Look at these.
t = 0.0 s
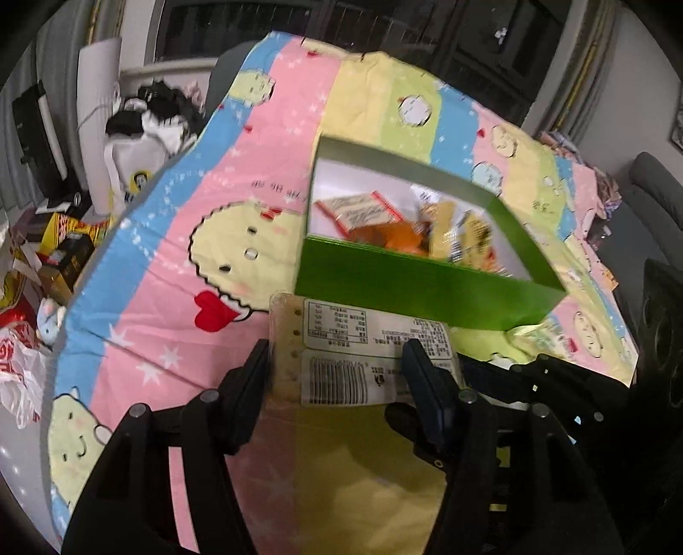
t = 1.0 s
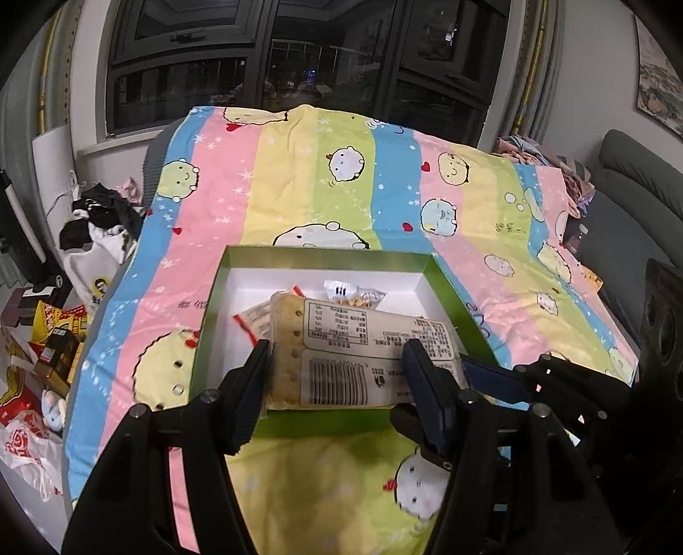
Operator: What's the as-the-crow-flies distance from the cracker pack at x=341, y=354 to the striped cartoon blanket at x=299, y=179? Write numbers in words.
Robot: seventeen inches
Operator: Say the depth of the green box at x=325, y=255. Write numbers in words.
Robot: thirteen inches
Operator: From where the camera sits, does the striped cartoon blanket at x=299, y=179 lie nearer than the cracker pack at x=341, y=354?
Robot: no
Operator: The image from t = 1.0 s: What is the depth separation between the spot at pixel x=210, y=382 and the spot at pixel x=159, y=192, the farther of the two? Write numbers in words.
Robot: seven inches
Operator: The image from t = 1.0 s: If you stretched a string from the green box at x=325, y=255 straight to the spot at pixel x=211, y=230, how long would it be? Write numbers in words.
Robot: nine inches
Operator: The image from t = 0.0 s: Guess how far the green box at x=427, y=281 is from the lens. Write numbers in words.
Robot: seven inches
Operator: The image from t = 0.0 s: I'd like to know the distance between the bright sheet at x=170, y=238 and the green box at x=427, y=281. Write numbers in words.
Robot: eight inches
